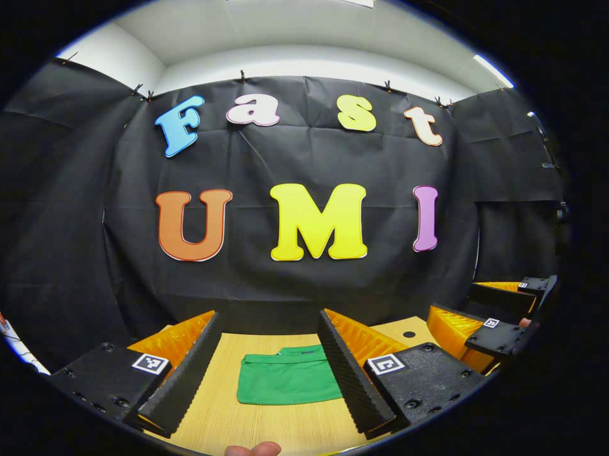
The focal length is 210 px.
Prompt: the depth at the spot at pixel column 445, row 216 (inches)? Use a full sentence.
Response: From the lens, the spot at pixel column 445, row 216 is about 29.4 in away.

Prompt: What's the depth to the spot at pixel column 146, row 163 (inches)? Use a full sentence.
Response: The image puts the spot at pixel column 146, row 163 at a depth of 24.0 in.

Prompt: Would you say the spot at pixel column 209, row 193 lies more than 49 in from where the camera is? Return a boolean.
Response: False

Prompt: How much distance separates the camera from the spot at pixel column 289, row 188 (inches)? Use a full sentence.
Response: From the viewpoint of this photo, the spot at pixel column 289, row 188 is 26.9 in away.

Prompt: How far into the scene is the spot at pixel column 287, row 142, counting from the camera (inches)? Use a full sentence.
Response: The scene depth at the spot at pixel column 287, row 142 is 28.1 in.

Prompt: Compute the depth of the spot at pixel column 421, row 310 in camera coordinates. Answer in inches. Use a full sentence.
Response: In camera coordinates, the spot at pixel column 421, row 310 has a depth of 28.9 in.

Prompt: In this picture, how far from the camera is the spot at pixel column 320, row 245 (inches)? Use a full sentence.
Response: The spot at pixel column 320, row 245 is at a depth of 26.7 in.

